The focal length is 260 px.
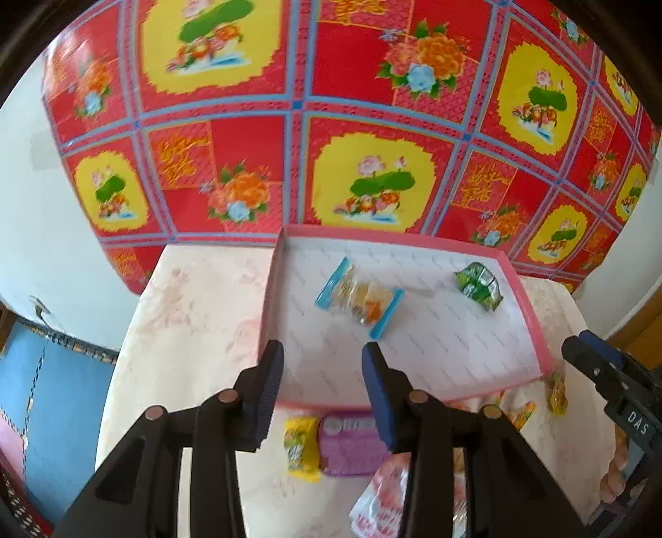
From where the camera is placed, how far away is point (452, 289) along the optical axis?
0.843ft

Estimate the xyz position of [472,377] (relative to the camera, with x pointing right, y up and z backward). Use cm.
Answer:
(14.1, -8.8, -19.3)

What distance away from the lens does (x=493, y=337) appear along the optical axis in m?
0.22

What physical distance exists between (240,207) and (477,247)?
277 mm

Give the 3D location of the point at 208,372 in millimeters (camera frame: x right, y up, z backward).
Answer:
(-90, -72, -179)

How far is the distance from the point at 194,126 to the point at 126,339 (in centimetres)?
20.1

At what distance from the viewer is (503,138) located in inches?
6.37

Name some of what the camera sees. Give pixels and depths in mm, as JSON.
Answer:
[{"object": "pale marbled table", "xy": [186, 331], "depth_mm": 199}, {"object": "crumpled green foil packet", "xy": [480, 286], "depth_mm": 227}, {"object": "shallow pink-rimmed cardboard tray", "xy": [532, 315], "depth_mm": 209}, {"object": "small yellow packet", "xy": [301, 449], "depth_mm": 130}, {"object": "purple flat packet", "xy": [350, 449], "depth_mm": 140}]

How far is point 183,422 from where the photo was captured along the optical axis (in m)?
0.07

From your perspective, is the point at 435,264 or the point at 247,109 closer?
the point at 247,109

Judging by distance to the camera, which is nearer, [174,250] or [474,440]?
[474,440]

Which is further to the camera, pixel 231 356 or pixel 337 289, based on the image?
pixel 337 289

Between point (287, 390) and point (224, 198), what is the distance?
0.602 feet

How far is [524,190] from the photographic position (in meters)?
0.20

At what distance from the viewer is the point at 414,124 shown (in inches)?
6.65

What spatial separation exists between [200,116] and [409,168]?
0.19 meters

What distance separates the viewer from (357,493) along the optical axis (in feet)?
0.43

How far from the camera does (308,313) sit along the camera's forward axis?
22.2 cm
